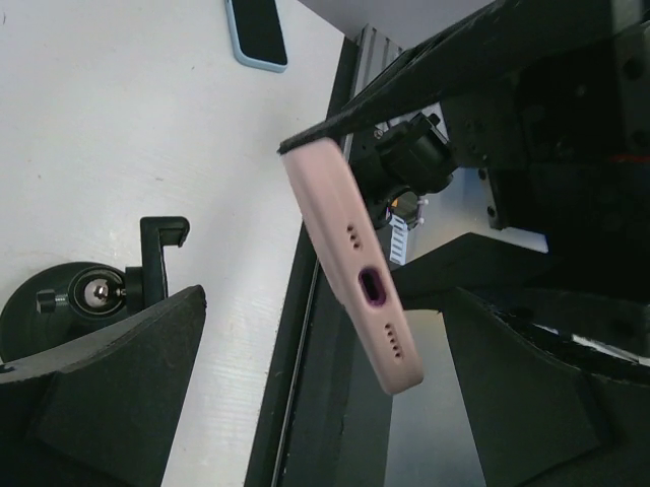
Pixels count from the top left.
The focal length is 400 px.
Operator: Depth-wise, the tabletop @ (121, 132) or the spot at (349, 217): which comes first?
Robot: Between the tabletop @ (121, 132) and the spot at (349, 217), the one that comes first in depth is the spot at (349, 217).
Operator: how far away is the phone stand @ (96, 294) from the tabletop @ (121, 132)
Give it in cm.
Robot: The estimated distance from the phone stand @ (96, 294) to the tabletop @ (121, 132) is 26.3 centimetres.
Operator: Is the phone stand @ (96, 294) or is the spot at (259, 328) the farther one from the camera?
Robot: From the camera's viewpoint, the farther of the phone stand @ (96, 294) and the spot at (259, 328) is the spot at (259, 328).
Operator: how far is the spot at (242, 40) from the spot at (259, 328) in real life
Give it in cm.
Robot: From the spot at (259, 328) to the spot at (242, 40) it is 36.3 centimetres.
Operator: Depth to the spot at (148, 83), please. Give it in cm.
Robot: The distance between the lens and the spot at (148, 83) is 43.0 centimetres.
